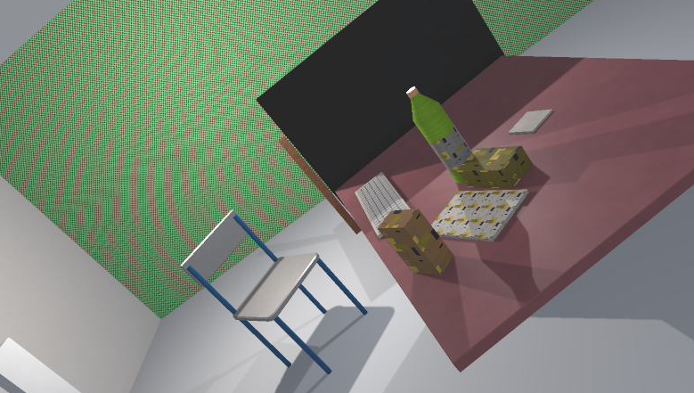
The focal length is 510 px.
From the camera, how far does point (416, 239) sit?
46.70 inches

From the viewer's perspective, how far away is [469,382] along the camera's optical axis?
6.522 ft

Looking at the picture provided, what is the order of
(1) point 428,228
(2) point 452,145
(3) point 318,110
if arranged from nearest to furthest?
(1) point 428,228 → (2) point 452,145 → (3) point 318,110

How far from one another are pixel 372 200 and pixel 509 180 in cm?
58.0

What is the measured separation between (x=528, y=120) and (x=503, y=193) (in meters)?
0.348

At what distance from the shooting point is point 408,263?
4.215 feet

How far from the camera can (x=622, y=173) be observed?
1089mm

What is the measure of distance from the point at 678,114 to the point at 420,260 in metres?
0.656

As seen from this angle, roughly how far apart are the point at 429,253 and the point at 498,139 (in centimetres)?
55.5

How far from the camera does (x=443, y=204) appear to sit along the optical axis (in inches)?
58.33

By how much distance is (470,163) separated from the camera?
1.423 m

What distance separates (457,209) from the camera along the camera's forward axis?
1388 millimetres

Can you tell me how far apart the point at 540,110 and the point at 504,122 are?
0.123 metres

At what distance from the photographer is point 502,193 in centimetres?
130.9

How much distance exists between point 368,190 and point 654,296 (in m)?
1.059

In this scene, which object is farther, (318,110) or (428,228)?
(318,110)

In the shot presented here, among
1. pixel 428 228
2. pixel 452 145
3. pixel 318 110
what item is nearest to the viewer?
pixel 428 228

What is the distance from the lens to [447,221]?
137.4 cm

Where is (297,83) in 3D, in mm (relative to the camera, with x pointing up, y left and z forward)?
(444, 195, 2018)

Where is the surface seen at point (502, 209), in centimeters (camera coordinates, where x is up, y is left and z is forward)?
(-3.3, -38.0, 125.3)

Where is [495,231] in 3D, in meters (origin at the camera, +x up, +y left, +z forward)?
(-0.082, -0.349, 1.201)
